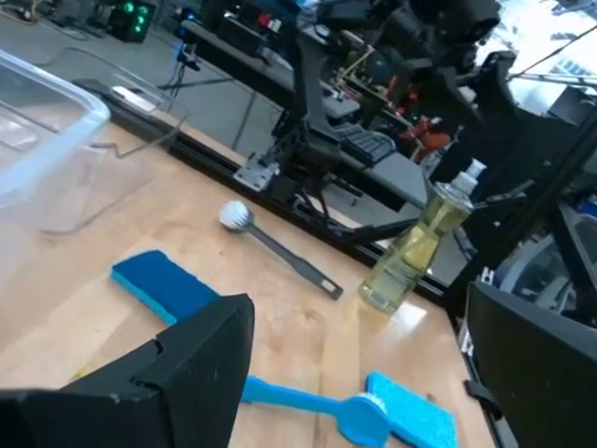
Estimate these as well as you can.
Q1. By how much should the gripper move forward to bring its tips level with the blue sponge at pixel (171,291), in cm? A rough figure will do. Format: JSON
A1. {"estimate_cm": 24}

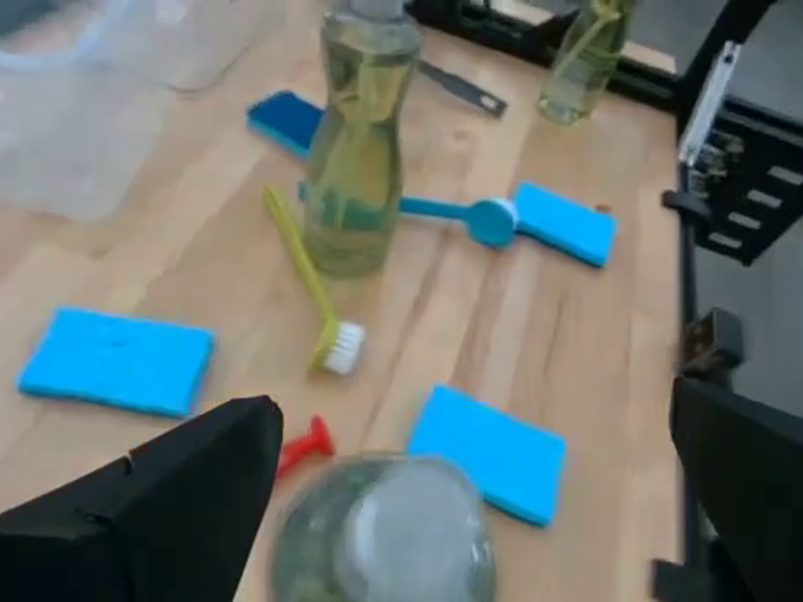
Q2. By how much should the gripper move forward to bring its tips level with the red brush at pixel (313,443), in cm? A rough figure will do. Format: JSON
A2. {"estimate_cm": 19}

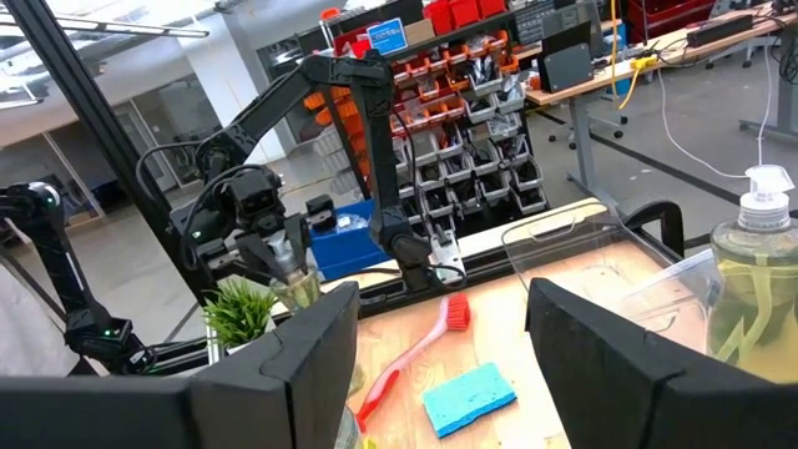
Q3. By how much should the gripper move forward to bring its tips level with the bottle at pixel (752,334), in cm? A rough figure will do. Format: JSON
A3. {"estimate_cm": 16}

